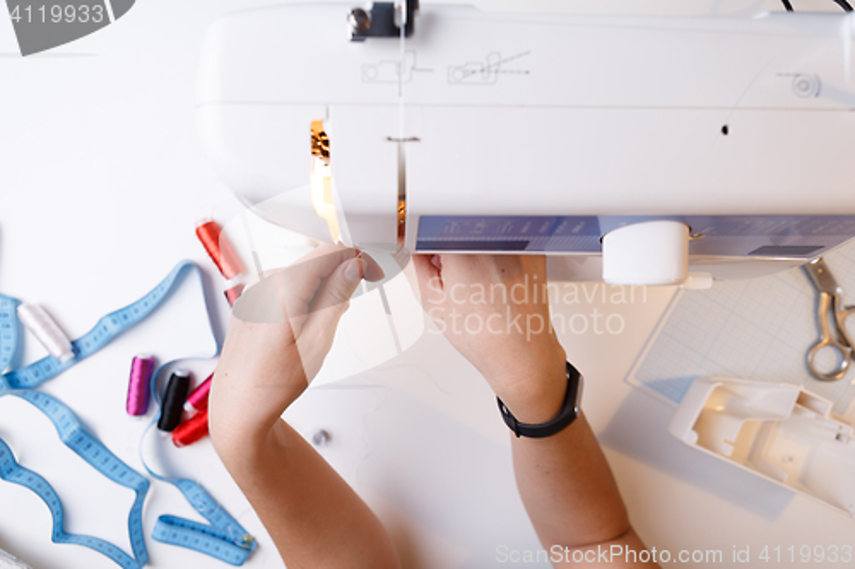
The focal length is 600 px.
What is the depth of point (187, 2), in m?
0.500
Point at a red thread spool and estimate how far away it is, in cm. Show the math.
Pixel: (219, 248)
Opposite edges: (202, 221), (235, 275)
Size in the image = √((235 − 202)² + (275 − 221)²) = 63 px
Actual size ≈ 5.3 cm
Distance from the camera = focal length × actual size ÷ size in the image = 600 × 5.3 ÷ 63 = 50.5 cm
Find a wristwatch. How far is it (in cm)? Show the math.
Pixel: (554, 422)
Opposite edges: (513, 433), (580, 392)
Size in the image = √((580 − 513)² + (433 − 392)²) = 79 px
Actual size ≈ 5.4 cm
Distance from the camera = focal length × actual size ÷ size in the image = 600 × 5.4 ÷ 79 = 41.0 cm
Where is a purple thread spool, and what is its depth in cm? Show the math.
Pixel: (139, 385)
Opposite edges: (135, 416), (142, 354)
Size in the image = √((142 − 135)² + (416 − 354)²) = 62 px
Actual size ≈ 5.3 cm
Distance from the camera = focal length × actual size ÷ size in the image = 600 × 5.3 ÷ 62 = 51.3 cm
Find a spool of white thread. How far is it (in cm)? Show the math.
Pixel: (45, 330)
Opposite edges: (21, 305), (70, 357)
Size in the image = √((70 − 21)² + (357 − 305)²) = 71 px
Actual size ≈ 6.1 cm
Distance from the camera = focal length × actual size ÷ size in the image = 600 × 6.1 ÷ 71 = 51.5 cm
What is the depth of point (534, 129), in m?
0.287
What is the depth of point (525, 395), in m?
0.401
